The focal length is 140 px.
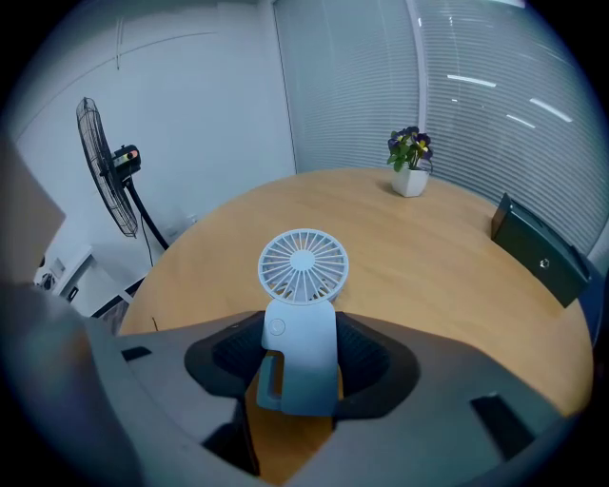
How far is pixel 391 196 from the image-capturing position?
0.34 meters

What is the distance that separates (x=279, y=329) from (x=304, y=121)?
1429 millimetres

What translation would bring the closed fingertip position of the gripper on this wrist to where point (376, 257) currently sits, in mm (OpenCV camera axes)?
(105, -31, 78)

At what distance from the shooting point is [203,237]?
25.9 cm

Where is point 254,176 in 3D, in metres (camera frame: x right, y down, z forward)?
(-0.496, -0.648, 1.326)

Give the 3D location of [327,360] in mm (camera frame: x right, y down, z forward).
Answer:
(15, 75, 74)

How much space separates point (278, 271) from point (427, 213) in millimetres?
344

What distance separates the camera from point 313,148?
1.11 m

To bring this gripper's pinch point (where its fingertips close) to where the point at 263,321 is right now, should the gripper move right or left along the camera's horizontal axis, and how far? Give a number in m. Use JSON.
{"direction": "left", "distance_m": 0.022}

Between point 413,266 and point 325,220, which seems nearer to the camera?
point 413,266

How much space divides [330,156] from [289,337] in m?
1.20

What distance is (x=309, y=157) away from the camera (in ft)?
3.91

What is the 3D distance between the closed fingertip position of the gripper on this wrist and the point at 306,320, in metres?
0.02

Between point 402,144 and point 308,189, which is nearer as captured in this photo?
point 402,144

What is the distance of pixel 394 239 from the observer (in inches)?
8.20

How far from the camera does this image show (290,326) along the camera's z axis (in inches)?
3.47

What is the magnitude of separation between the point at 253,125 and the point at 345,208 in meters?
1.37

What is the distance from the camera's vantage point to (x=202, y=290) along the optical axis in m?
0.16

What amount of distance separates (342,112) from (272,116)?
0.71 metres

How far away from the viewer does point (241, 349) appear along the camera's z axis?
0.212 feet

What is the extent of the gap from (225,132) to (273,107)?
0.50 meters

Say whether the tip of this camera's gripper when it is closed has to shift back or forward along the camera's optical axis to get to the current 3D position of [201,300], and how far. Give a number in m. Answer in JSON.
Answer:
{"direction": "forward", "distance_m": 0.043}

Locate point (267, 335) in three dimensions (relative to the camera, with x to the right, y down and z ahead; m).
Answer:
(-0.024, 0.063, 0.085)

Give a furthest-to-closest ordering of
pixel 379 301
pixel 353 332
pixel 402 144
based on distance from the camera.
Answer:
pixel 402 144
pixel 379 301
pixel 353 332

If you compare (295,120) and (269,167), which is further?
(269,167)

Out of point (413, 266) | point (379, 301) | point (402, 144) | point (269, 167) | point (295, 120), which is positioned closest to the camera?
point (379, 301)

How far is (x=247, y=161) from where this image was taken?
121.8cm
